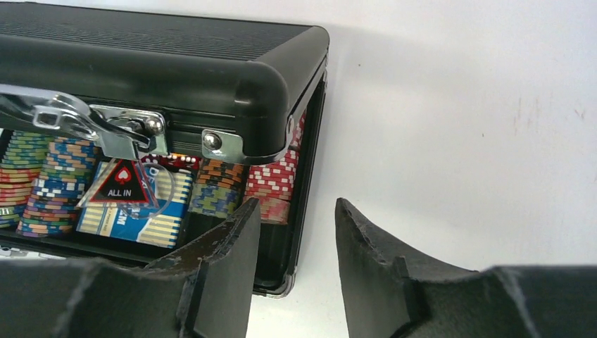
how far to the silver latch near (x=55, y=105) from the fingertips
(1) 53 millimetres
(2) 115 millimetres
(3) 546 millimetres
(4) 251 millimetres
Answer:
(2) 115 millimetres
